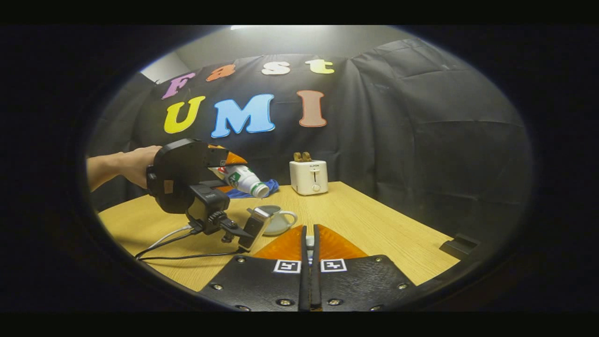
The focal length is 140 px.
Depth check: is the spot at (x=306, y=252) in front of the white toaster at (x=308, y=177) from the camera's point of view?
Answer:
Yep.
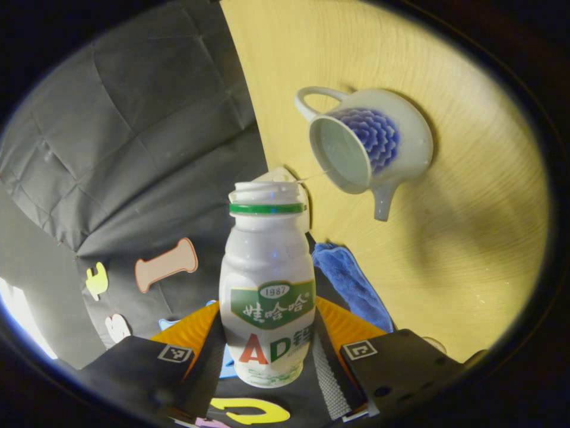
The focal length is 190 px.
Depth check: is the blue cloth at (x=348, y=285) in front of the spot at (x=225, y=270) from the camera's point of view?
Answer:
Nope.
